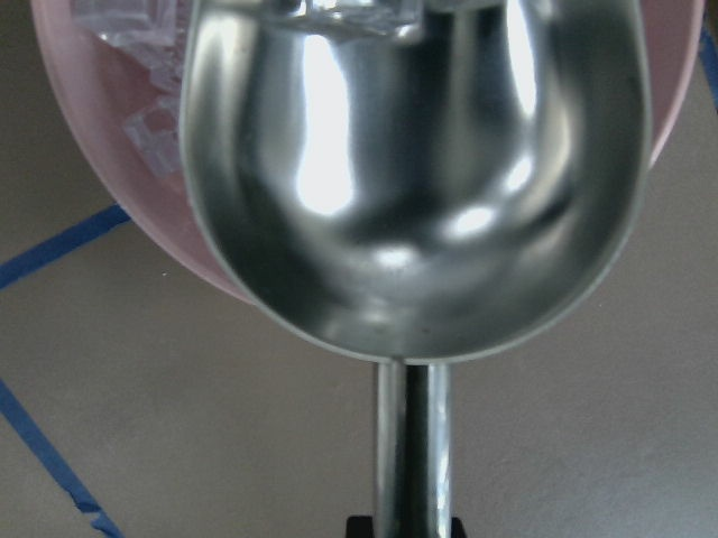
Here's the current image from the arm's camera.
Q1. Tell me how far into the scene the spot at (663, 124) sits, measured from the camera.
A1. 0.171 meters

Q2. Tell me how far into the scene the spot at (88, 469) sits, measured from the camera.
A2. 0.265 meters

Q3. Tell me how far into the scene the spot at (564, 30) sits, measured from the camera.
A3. 0.126 meters

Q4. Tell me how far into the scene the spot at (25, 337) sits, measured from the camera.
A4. 0.247 meters

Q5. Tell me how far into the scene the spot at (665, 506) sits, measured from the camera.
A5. 0.324 meters

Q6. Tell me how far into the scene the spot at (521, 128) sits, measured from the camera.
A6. 0.129 meters

